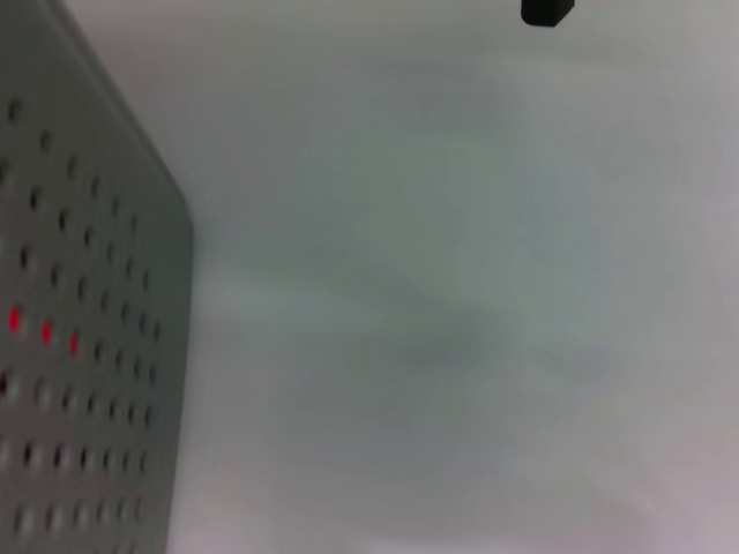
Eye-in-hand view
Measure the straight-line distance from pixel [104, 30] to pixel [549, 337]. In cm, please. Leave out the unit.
18
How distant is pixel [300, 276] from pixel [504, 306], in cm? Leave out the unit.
6
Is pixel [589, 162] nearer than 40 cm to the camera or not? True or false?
true
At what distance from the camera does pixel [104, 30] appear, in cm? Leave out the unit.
24
